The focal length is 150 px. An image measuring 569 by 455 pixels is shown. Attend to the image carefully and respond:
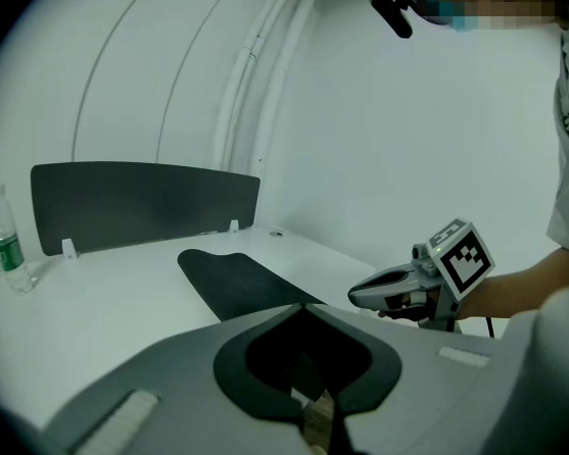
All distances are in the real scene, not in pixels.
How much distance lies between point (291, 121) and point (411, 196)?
2.416ft

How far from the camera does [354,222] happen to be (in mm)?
661

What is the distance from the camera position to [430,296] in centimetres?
12.8

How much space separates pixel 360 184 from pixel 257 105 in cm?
63.1

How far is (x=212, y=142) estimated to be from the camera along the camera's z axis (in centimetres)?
54.2

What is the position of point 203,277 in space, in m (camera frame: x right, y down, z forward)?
(-0.168, 0.102, 0.293)

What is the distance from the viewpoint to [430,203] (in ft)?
1.512

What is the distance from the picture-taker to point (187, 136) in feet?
1.663

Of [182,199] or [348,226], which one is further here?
[348,226]

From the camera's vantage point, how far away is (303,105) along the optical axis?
2.415 ft

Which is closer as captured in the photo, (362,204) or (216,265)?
(216,265)

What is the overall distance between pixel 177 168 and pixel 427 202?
91.0cm

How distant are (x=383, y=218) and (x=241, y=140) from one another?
2.438ft

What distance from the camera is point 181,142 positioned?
1.638ft

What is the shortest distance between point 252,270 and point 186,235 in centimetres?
30.7

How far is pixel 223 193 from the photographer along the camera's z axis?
0.578m

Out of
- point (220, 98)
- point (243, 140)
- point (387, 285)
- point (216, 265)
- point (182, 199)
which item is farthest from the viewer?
point (243, 140)

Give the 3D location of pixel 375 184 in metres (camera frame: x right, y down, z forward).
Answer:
(0.390, -0.193, 0.589)

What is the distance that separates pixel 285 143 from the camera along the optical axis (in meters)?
0.837

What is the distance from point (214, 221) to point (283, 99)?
2.782 feet

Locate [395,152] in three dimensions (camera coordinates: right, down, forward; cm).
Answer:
(46.1, -32.5, 51.9)

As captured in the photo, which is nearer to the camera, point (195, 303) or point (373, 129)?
point (195, 303)

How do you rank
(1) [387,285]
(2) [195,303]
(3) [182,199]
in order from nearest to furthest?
1. (1) [387,285]
2. (2) [195,303]
3. (3) [182,199]
